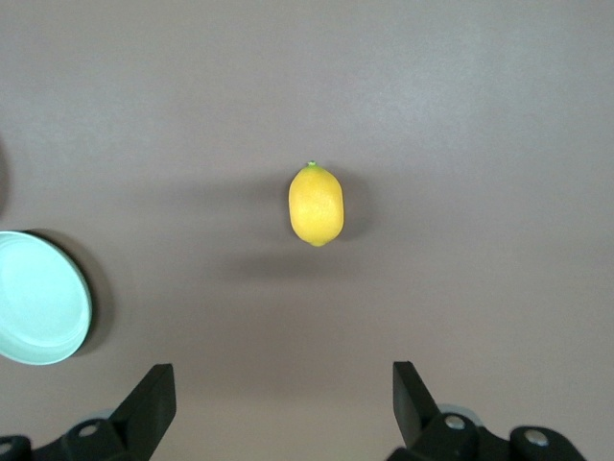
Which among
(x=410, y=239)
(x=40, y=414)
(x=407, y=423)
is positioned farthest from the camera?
(x=40, y=414)

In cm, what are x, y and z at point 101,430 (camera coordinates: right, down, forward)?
(-5.8, 5.5, 10.2)

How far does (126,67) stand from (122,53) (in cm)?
1.6

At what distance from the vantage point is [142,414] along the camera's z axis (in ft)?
0.39

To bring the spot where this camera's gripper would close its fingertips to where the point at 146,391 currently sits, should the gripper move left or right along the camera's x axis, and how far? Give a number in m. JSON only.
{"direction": "left", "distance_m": 0.044}

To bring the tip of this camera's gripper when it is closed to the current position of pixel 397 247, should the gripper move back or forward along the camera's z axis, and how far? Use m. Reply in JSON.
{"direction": "forward", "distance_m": 0.277}

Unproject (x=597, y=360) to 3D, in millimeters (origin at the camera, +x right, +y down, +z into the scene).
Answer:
(345, 154, 441)

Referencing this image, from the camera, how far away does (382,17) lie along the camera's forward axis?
1.254 ft

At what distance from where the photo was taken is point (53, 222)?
1.633 ft

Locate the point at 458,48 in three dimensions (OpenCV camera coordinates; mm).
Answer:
(153, -189, 379)

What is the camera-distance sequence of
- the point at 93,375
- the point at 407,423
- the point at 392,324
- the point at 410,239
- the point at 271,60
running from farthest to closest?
the point at 93,375 > the point at 392,324 > the point at 410,239 > the point at 271,60 > the point at 407,423

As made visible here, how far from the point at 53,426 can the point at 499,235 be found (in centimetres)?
72.1

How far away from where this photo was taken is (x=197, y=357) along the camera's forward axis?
52.0 cm

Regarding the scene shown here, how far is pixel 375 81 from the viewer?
1.307 ft

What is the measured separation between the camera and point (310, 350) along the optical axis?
49.2 centimetres

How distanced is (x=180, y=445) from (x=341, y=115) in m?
0.53

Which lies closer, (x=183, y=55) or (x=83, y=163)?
(x=183, y=55)

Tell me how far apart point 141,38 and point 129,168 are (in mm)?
151

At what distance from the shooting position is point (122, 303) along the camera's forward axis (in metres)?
0.51

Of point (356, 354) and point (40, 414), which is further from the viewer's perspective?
point (40, 414)

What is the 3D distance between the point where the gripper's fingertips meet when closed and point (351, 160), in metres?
0.30

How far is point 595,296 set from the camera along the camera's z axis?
42.2 centimetres

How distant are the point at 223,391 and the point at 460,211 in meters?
0.40

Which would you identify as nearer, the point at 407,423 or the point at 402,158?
the point at 407,423

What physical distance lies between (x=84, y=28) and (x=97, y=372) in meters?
0.47

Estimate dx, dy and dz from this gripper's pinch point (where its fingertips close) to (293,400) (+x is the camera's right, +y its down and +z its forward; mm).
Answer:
(-12, 176, 352)

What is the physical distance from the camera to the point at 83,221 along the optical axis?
49.1cm
